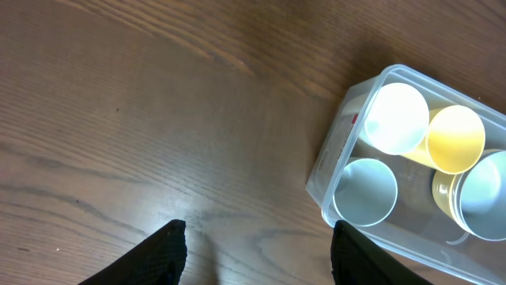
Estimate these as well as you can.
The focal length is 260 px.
**Across and up/down, how far is the container @ x=417, y=233 from where the TCP is pointing?**
right by 25 centimetres; down by 23 centimetres

